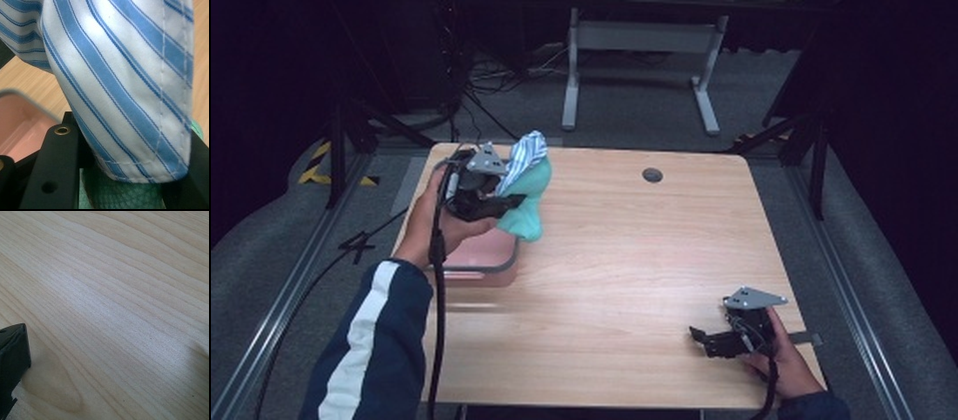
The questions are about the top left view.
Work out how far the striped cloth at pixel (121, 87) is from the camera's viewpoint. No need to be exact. Approx. 6 centimetres.
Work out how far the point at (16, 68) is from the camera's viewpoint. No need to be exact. Approx. 41 centimetres.
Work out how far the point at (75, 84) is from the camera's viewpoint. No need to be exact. Approx. 6 centimetres.
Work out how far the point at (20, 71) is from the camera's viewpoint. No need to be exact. Approx. 40 centimetres.
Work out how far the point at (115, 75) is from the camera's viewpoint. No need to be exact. Approx. 6 centimetres.
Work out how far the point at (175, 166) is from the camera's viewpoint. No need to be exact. Approx. 6 centimetres.
